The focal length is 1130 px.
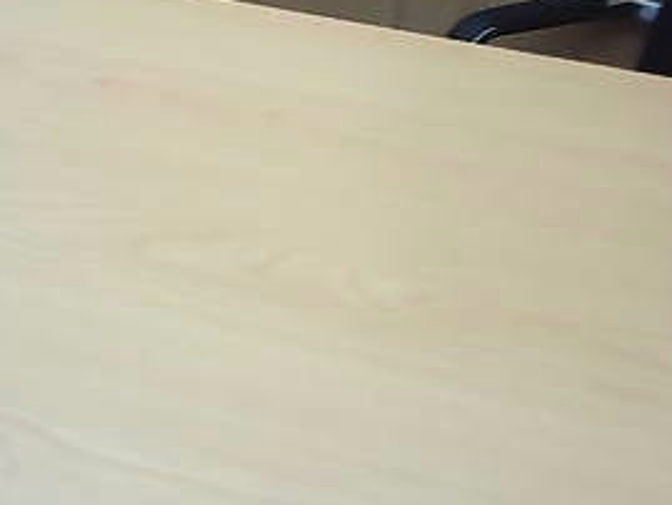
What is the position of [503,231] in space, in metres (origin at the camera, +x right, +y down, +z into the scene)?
(0.104, -0.013, 0.707)

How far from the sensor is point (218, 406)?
54.0 centimetres

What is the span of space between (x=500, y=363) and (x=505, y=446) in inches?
2.49

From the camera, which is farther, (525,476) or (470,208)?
(470,208)

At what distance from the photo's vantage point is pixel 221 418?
1.744 ft

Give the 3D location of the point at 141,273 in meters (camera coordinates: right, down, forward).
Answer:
(-0.109, 0.012, 0.631)

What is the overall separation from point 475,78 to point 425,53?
5.8cm

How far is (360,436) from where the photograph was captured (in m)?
0.530

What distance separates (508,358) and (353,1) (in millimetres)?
1152

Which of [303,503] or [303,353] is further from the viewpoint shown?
[303,353]

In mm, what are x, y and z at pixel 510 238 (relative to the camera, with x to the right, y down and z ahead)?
(107, -9, 699)

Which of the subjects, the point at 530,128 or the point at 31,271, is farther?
the point at 530,128

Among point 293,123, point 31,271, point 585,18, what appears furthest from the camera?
point 585,18

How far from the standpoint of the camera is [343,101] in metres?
0.859

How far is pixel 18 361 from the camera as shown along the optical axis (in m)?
0.556

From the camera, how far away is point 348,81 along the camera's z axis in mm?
894

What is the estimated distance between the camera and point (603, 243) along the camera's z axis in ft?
2.313

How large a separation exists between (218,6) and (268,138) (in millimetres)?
275

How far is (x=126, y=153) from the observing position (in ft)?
2.479

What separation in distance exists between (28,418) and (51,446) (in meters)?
0.022

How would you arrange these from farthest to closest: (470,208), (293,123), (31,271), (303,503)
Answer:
(293,123) > (470,208) > (31,271) > (303,503)

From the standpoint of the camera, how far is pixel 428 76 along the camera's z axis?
91.8cm

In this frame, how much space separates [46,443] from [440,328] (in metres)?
0.216
